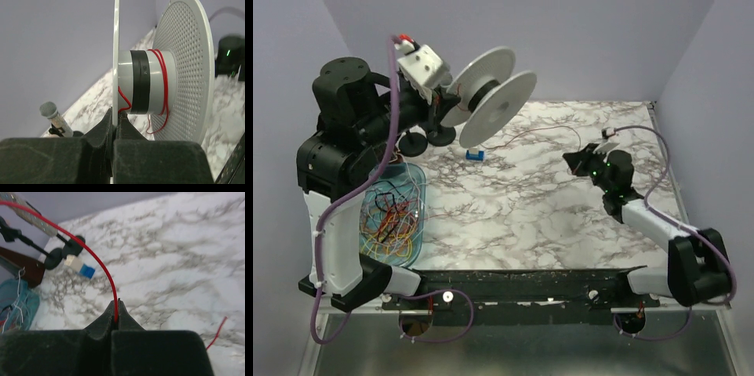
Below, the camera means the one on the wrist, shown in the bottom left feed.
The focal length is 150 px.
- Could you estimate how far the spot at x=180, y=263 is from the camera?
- approx. 33.4 cm
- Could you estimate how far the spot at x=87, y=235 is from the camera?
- approx. 59.2 cm
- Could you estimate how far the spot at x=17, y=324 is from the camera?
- approx. 48.7 cm
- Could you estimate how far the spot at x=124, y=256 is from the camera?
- approx. 43.4 cm
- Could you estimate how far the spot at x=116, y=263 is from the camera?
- approx. 43.8 cm
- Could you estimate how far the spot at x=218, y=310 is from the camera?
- approx. 25.8 cm
